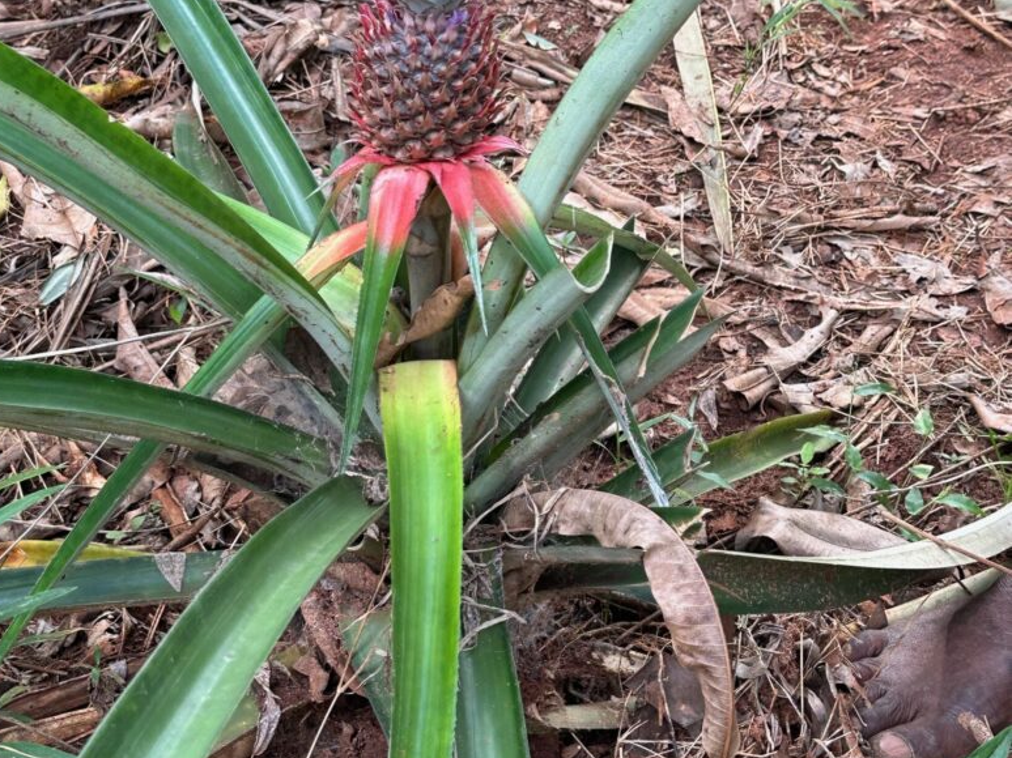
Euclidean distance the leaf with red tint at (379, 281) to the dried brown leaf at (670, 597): 21.7cm
